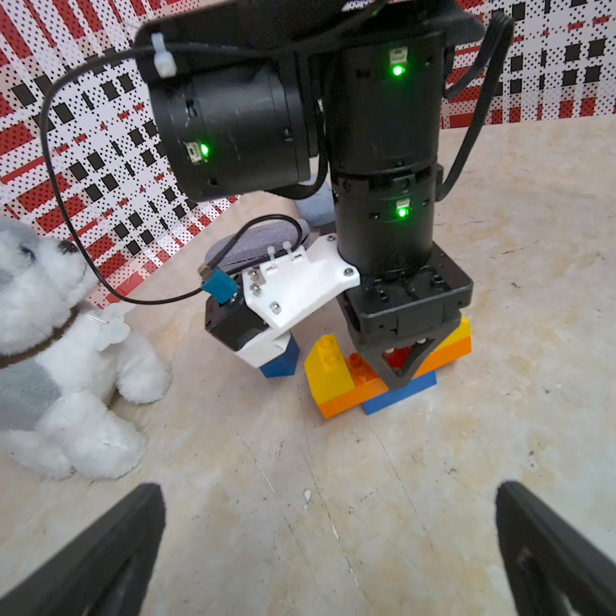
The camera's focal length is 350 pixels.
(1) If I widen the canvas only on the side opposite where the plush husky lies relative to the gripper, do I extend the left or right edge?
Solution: right
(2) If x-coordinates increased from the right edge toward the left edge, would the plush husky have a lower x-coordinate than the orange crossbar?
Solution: no
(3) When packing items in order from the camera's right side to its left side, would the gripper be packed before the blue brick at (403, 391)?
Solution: no
